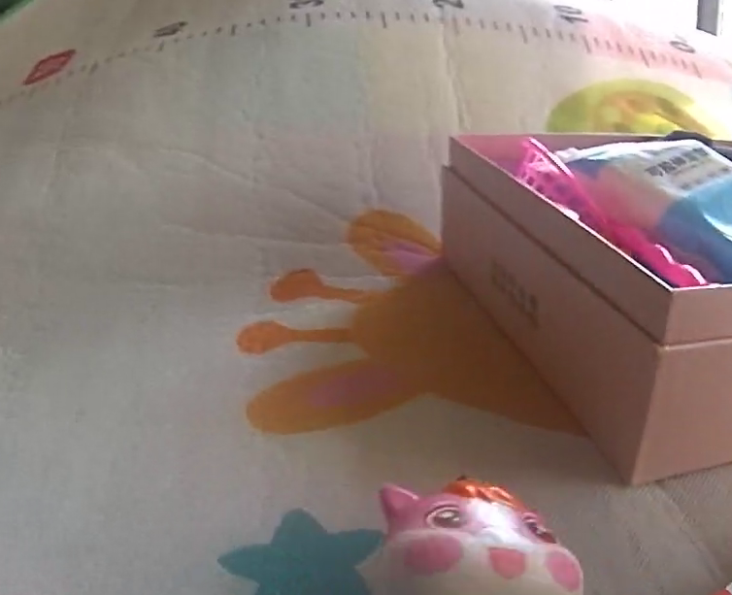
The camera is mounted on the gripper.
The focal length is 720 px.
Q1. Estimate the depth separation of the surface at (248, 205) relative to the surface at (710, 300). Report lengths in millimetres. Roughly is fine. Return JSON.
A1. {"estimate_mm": 197}

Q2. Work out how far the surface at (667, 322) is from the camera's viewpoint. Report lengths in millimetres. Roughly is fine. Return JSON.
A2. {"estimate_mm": 192}

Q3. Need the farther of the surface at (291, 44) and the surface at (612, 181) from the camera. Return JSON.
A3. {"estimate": "surface at (291, 44)"}

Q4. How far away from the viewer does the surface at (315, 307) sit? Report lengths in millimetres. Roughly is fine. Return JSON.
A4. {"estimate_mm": 338}

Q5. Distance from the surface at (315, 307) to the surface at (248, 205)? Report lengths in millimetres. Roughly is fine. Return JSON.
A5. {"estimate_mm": 86}

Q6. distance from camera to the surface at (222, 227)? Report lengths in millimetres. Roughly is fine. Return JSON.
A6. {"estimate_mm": 380}

